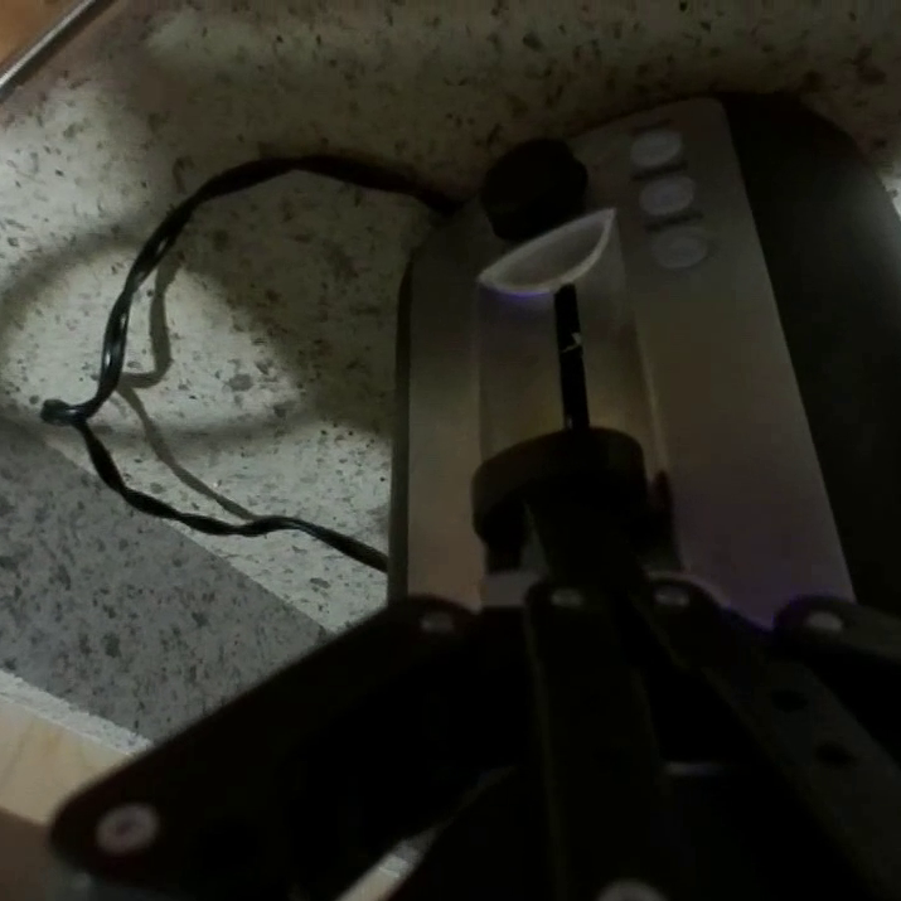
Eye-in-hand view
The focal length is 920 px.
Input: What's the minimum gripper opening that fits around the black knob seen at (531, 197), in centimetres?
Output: around 2.8 cm
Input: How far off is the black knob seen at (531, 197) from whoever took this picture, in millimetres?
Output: around 245 mm
